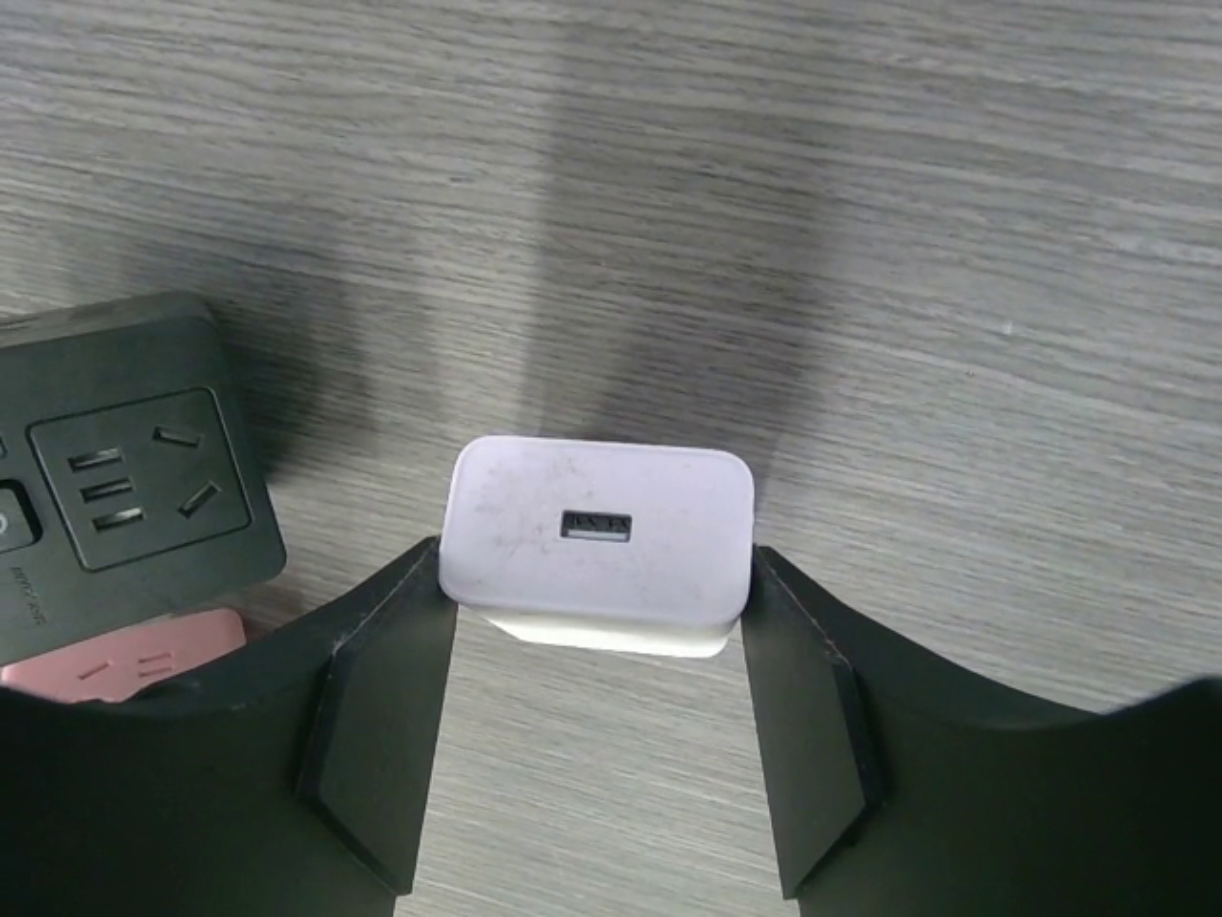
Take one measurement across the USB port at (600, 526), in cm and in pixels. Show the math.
Actual size: about 1.3 cm
Edge pixels: (562, 523), (631, 529)
Size in the image = sqrt((631 - 562)^2 + (529 - 523)^2) = 69 px
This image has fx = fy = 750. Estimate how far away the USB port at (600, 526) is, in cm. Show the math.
Depth = focal length * actual size / size in the image = 750 * 1.3 / 69 = 14.1 cm
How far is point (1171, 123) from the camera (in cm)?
13.8
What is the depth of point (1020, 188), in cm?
14.8
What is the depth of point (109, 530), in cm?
14.5
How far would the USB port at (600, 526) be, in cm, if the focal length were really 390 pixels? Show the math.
Depth = focal length * actual size / size in the image = 390 * 1.3 / 69 = 7.3 cm
